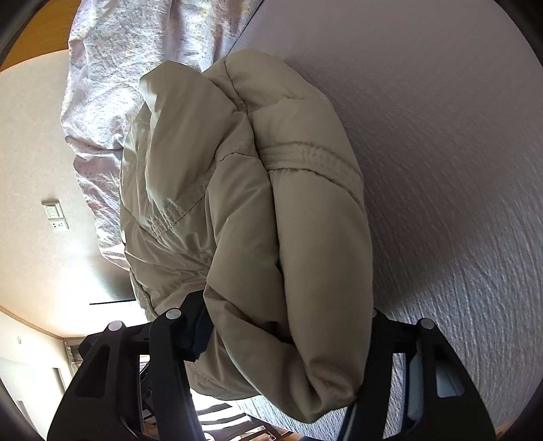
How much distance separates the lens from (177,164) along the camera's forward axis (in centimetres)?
10.6

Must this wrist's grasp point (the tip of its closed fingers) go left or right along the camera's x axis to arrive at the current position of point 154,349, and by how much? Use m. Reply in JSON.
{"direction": "left", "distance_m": 0.043}

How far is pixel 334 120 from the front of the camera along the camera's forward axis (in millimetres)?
94

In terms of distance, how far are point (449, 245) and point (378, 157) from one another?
0.059 meters

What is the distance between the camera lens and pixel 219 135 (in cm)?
11.1

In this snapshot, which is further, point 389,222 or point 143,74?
point 143,74

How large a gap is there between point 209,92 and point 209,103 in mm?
10

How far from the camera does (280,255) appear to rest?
0.086 m

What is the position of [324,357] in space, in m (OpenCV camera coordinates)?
(0.019, 0.048, 0.061)

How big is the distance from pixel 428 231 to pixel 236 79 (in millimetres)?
150

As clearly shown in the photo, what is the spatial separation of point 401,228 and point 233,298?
86mm

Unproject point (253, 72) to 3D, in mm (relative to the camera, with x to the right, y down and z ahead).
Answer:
(-11, -101, 115)

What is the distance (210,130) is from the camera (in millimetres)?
109

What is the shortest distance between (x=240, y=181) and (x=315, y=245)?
0.151ft

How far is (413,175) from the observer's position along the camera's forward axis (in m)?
0.083

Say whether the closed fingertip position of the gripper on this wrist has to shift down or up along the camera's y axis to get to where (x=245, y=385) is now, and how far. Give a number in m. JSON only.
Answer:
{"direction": "down", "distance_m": 0.041}

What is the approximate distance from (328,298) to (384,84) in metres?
0.113

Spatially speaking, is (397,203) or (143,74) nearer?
(397,203)

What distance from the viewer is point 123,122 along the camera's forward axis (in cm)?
29.9

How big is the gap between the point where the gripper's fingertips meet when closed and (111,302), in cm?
125.0

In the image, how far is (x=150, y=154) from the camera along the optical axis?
10.7cm

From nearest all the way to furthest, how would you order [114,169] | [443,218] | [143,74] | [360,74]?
[443,218], [360,74], [143,74], [114,169]

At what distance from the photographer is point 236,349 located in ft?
0.227

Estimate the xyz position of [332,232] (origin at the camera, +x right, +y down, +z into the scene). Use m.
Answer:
(0.023, 0.005, 0.076)

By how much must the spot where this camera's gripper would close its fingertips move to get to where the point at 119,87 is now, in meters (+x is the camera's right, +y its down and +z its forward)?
(-0.254, -0.260, 0.097)

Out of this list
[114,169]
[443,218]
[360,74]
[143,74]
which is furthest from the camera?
[114,169]
